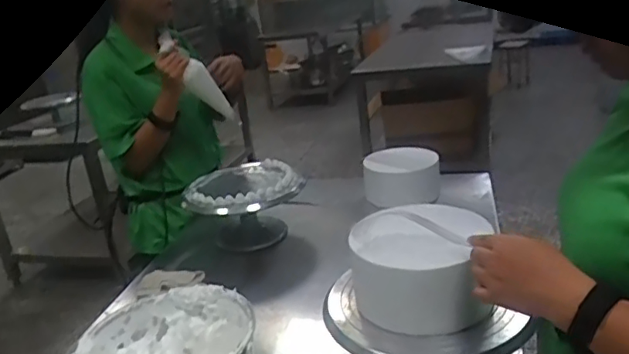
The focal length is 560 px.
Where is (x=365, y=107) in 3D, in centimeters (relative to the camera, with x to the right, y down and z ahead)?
(22.6, -30.9, 251.5)

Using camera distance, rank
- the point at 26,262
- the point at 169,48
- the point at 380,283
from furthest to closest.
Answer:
the point at 26,262 → the point at 169,48 → the point at 380,283

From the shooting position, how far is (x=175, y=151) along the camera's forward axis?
1.33m

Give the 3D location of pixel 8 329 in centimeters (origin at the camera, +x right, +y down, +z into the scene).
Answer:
(-119.2, 59.5, 219.3)

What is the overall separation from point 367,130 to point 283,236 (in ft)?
4.58

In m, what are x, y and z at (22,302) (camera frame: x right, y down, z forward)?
(-1.185, 0.510, 2.283)

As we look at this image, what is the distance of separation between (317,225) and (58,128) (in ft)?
4.89

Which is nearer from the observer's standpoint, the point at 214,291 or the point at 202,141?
the point at 214,291

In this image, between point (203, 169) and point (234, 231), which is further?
point (203, 169)

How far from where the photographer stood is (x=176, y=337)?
848 mm

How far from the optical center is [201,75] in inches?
47.45

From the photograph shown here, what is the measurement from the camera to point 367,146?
8.563ft

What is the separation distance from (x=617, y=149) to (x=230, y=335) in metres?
0.60

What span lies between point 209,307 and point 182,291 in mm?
48

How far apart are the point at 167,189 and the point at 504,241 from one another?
898 mm

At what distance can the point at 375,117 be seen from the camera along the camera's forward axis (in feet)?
8.80

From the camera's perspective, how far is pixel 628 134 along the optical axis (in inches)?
28.35

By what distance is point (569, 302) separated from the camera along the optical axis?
0.55 m

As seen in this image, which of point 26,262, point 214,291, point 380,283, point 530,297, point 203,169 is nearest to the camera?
point 530,297

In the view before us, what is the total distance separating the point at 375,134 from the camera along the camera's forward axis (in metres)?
2.61

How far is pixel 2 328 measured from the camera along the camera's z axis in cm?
217.9

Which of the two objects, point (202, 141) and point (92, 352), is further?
point (202, 141)

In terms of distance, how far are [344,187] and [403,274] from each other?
0.76 m
